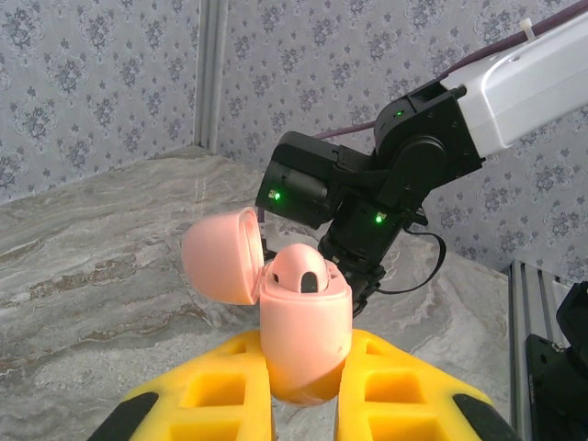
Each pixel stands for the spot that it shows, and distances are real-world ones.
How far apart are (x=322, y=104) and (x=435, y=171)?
52.4 centimetres

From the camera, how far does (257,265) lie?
88 millimetres

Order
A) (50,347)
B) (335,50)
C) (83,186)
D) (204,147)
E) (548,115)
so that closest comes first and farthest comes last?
(548,115)
(50,347)
(83,186)
(335,50)
(204,147)

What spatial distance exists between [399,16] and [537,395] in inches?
22.68

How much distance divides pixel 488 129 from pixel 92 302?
41.8 centimetres

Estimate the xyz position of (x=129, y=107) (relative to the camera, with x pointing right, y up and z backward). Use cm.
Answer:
(-30.6, 21.1, -67.1)

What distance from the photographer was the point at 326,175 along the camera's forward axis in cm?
26.3

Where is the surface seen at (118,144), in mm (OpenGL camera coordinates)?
(-330, 144, -680)

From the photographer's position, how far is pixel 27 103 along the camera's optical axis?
51.1 cm

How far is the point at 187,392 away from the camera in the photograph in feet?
0.21

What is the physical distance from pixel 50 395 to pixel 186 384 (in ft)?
1.09

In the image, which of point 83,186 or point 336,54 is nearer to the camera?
point 83,186

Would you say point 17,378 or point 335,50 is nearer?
point 17,378

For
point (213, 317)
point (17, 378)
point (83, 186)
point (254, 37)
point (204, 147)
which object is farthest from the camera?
point (204, 147)

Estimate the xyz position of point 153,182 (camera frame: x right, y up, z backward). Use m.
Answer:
(-0.249, 0.069, -0.648)

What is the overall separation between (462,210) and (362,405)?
673 mm

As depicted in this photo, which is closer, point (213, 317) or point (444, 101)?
point (444, 101)

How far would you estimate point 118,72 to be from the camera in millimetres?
622

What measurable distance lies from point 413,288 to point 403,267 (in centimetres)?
5.3

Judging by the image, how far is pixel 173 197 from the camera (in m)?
0.62

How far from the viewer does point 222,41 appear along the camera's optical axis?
77.5cm

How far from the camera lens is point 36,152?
21.61 inches

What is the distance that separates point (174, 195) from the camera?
626 millimetres
